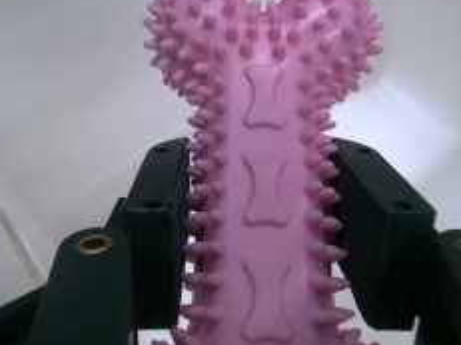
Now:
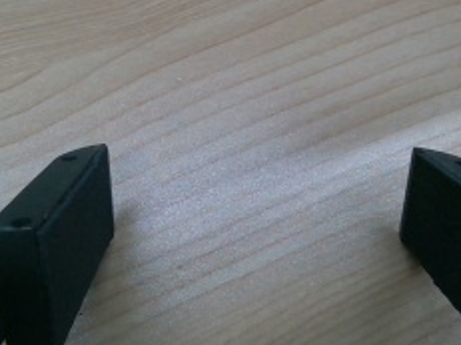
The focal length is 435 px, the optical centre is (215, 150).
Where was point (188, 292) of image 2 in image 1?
out of view
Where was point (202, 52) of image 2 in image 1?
out of view
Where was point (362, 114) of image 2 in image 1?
out of view
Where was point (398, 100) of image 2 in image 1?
out of view
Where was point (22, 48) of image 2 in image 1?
out of view
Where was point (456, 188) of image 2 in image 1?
on the gripper
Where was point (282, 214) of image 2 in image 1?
out of view
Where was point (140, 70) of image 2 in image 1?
out of view
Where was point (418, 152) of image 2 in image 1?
on the gripper
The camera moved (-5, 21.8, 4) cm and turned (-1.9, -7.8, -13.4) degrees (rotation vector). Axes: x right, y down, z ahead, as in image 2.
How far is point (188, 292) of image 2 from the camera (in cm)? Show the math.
Match in image 1: out of view, so can't triangulate
Depth by eye ≈ 10.1 cm
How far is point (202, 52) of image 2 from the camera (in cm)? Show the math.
Match in image 1: out of view, so can't triangulate
Depth by eye ≈ 13.5 cm
